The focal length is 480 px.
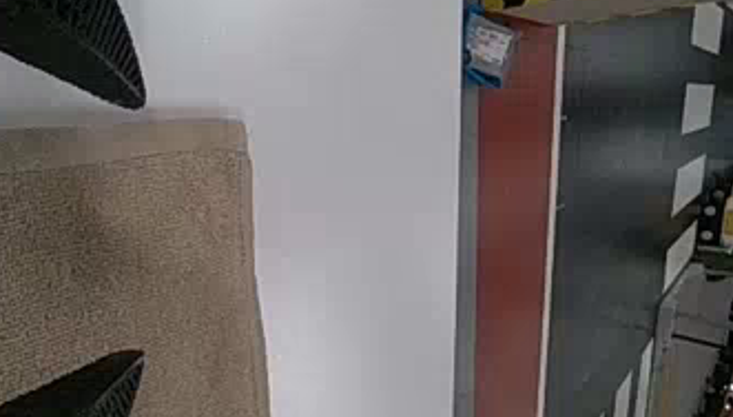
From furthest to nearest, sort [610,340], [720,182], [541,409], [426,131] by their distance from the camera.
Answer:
[720,182] > [610,340] > [541,409] > [426,131]

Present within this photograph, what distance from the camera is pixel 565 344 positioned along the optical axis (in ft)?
11.07

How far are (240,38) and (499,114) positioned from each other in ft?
6.98

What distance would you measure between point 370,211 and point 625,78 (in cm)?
404.3

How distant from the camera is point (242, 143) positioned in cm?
27.3

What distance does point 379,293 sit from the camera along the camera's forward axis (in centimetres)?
36.1

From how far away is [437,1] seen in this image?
0.37 meters

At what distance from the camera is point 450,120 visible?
39.8 centimetres

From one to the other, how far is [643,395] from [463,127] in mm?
5240

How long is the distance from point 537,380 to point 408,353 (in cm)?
296.7

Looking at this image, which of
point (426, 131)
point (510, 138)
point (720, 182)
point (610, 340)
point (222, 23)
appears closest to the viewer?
point (222, 23)

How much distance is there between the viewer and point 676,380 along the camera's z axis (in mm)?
7001

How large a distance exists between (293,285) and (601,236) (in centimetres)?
388.2

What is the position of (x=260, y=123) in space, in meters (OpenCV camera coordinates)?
(-0.060, -0.047, 0.266)

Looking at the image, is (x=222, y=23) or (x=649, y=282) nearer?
(x=222, y=23)

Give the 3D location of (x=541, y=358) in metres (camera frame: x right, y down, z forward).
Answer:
(1.092, 0.941, 3.040)

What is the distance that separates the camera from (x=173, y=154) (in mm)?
238

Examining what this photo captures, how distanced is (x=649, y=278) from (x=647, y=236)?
65.2cm

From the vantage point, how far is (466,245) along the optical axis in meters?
2.13

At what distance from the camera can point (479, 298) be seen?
7.484 feet

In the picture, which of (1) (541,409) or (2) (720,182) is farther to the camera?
(2) (720,182)

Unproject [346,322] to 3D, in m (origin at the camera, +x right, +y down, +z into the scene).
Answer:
(-0.015, 0.082, 0.339)

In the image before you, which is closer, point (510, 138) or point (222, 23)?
point (222, 23)
